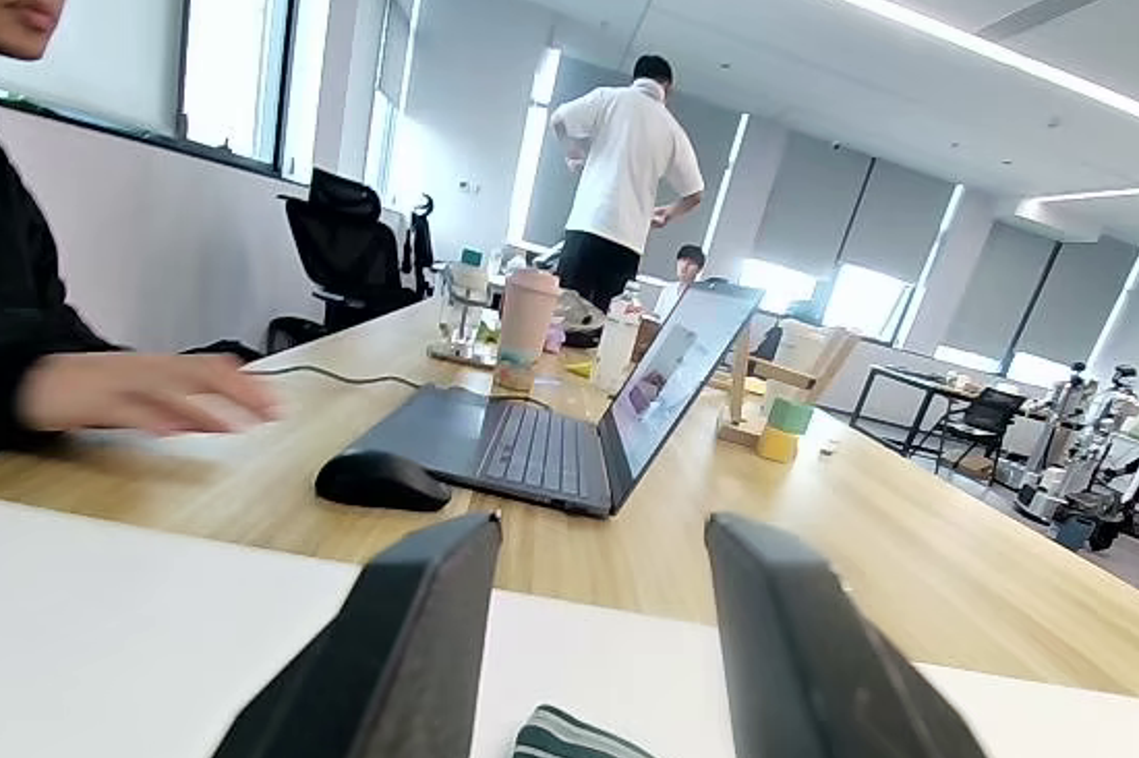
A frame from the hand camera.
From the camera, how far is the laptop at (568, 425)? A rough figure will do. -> 75 cm
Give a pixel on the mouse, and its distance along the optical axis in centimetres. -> (384, 477), 44 cm
